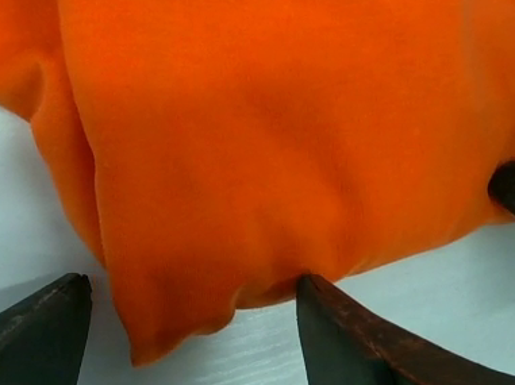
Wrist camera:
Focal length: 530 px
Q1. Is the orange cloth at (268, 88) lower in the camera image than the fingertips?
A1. No.

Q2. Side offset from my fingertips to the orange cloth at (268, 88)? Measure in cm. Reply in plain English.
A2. 2.2 cm right or so.

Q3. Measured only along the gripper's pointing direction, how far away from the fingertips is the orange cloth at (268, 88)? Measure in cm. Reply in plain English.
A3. Estimated 3.3 cm.

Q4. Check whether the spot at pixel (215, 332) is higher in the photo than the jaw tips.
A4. No.

